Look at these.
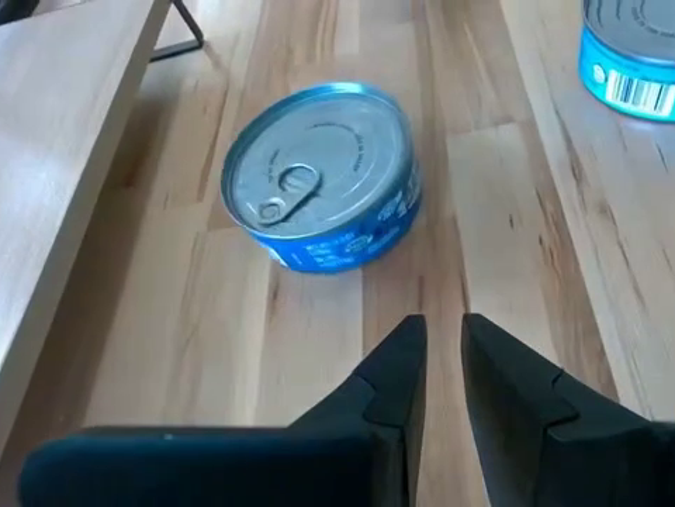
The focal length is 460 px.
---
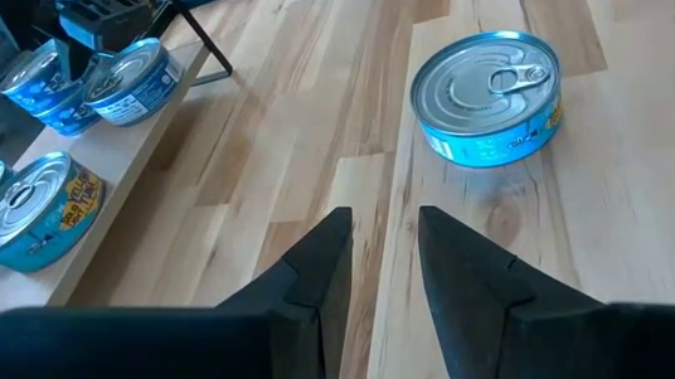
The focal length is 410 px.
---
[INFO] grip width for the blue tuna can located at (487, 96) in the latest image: 82 millimetres
